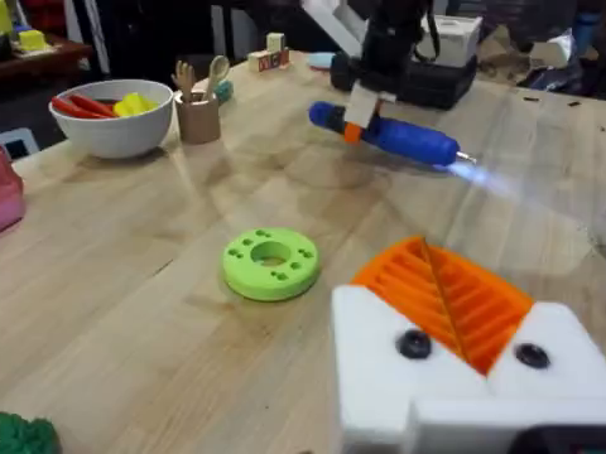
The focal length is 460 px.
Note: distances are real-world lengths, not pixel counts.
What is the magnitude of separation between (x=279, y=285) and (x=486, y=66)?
3.454ft

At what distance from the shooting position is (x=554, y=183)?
578 mm

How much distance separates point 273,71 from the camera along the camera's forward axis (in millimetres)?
953

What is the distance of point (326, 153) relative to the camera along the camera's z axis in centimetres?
64.3

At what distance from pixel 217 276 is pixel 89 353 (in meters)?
0.12

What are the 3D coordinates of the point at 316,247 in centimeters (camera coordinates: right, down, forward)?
(1.3, 2.0, 43.2)

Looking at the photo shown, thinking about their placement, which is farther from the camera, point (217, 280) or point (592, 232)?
point (592, 232)

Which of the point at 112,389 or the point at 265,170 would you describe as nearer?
the point at 112,389

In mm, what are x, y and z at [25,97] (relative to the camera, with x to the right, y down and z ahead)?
(-1982, -926, 3336)

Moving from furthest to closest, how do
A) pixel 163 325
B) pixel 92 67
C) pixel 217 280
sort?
1. pixel 92 67
2. pixel 217 280
3. pixel 163 325

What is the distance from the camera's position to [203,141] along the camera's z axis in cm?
66.5

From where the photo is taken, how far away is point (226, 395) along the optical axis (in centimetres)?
32.5

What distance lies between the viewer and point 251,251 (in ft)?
1.40

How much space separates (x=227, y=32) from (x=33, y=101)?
5.433ft

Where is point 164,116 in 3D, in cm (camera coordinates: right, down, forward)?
(-17.8, -14.3, 59.9)

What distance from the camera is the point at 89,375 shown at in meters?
0.34

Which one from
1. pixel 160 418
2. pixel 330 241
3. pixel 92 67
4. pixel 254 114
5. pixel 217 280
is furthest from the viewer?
pixel 92 67

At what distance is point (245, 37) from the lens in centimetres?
264.2

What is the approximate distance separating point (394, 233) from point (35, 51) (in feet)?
4.68

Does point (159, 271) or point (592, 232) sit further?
point (592, 232)

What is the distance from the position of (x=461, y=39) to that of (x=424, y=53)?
61 mm

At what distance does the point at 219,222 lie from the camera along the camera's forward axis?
0.50 meters

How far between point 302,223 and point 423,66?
1.465 ft
